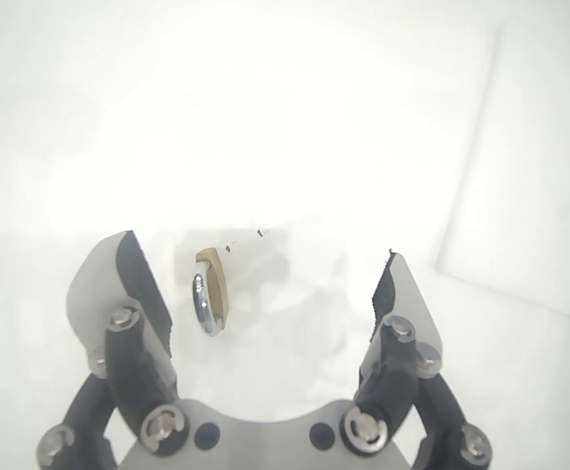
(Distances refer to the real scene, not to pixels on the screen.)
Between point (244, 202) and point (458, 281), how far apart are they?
163mm

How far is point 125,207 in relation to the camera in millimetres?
171

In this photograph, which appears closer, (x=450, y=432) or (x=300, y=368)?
(x=450, y=432)

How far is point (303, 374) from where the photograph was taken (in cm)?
18.8

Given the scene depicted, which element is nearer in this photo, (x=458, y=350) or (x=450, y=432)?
(x=450, y=432)

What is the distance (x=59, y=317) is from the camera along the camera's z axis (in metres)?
0.165

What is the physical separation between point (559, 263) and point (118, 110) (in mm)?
341

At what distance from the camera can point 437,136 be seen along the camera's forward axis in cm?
19.9

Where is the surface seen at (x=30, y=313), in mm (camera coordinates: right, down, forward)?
(-166, 51, 163)

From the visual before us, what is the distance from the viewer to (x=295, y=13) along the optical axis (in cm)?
18.5

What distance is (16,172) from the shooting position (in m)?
0.161

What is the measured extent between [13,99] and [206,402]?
0.774 ft

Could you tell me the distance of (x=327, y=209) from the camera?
18.9 centimetres

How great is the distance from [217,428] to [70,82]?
0.214 m

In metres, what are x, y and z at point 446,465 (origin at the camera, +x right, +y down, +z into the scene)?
(0.042, 0.059, 0.066)

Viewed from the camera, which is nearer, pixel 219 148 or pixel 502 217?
pixel 219 148

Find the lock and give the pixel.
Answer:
(211, 295)

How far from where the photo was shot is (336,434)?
2.33 inches
